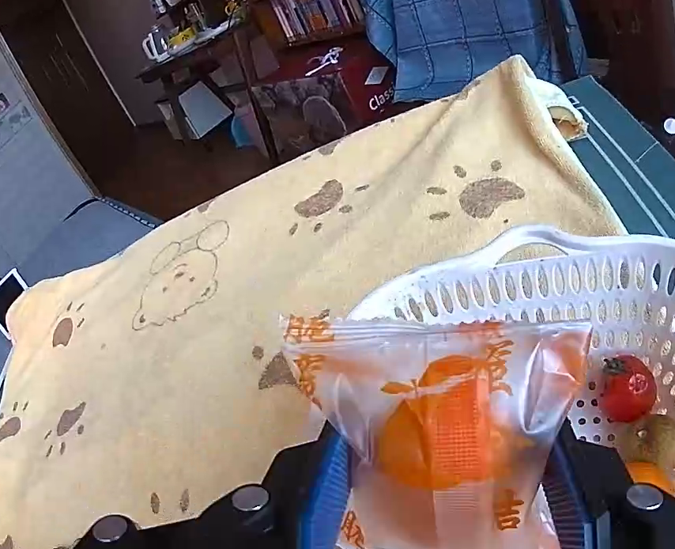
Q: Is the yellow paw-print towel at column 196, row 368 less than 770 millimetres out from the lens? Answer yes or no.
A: yes
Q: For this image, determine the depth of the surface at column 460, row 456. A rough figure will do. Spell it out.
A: eighty-nine millimetres
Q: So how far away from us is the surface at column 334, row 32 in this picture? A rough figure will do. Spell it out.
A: one thousand seven hundred thirty-three millimetres
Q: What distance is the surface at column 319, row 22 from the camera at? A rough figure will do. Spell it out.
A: one thousand seven hundred eighty-nine millimetres
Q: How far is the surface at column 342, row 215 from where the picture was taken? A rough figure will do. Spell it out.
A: three hundred seventy-eight millimetres
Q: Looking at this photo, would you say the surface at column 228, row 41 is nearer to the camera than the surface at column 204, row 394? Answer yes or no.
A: no
